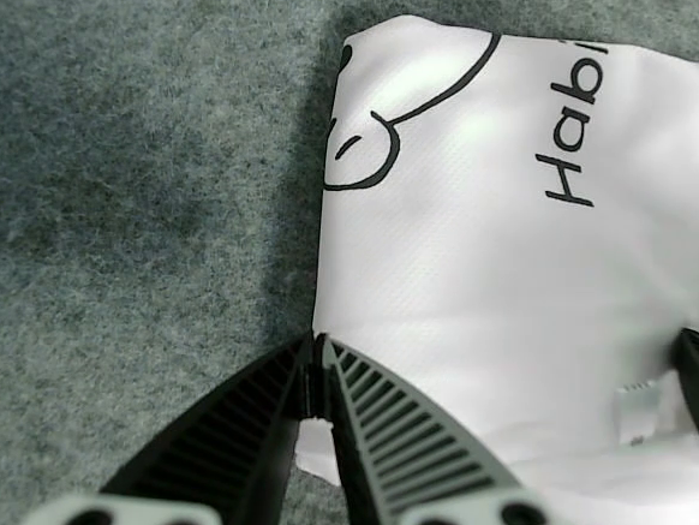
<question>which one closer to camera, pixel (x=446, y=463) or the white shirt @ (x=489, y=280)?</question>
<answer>Pixel (x=446, y=463).</answer>
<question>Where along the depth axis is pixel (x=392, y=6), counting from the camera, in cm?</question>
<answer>18 cm.</answer>
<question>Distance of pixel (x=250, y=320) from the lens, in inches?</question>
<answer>7 in.</answer>
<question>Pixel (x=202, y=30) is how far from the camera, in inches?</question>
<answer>7 in.</answer>
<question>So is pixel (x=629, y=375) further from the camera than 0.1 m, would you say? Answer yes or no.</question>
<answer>Yes.</answer>
